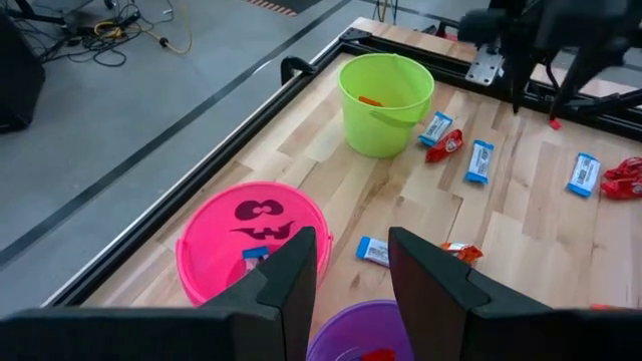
Query: Which way should you move, and how far in each direction, so you point directly at the purple cup seen at (364, 330) in metres?
Result: 0.028 metres right, 0.180 metres down
Query: How far is it, along the gripper's heading, from the fingertips to the pink cup seen at (257, 214) in metres?
Result: roughly 0.263 metres
Query: How far ahead, along the approach direction, is the purple cup seen at (364, 330) from the gripper fingers in metres?
Result: roughly 0.144 metres
Query: Tell me whether the pink cup seen at (257, 214) is left or right of the end effector.
Result: left
